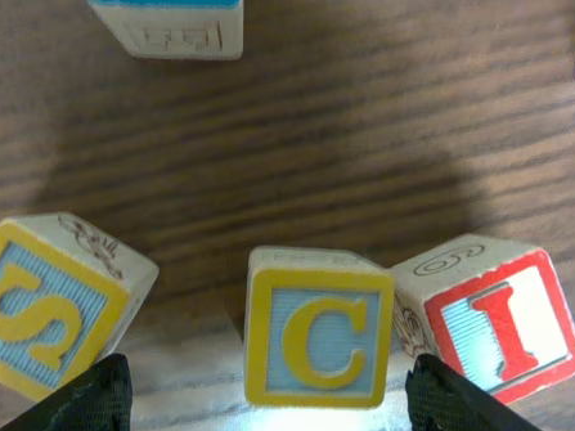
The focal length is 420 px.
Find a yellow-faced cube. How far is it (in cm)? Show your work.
Pixel: (319, 291)
Edge pixels: (245, 325), (389, 331)
Size in pixels = √((389 - 245)² + (331 - 325)²) = 144 px
Real size ≈ 3.0 cm
Distance from the camera = focal length × real size / size in pixels = 420 × 3.0 / 144 = 8.8 cm
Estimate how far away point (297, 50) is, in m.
0.11
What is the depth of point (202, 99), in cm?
11.0
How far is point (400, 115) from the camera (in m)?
0.11
